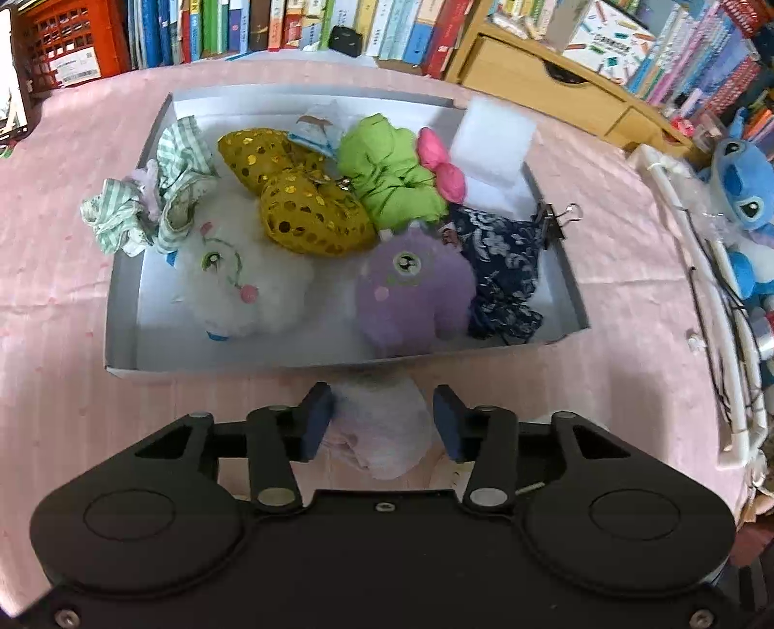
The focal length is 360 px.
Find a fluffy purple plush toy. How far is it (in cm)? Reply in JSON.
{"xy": [415, 282], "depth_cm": 19.9}
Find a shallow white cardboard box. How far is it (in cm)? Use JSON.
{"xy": [154, 341], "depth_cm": 17.7}
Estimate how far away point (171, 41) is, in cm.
25.7
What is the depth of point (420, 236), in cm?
21.2
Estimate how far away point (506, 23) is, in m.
0.292
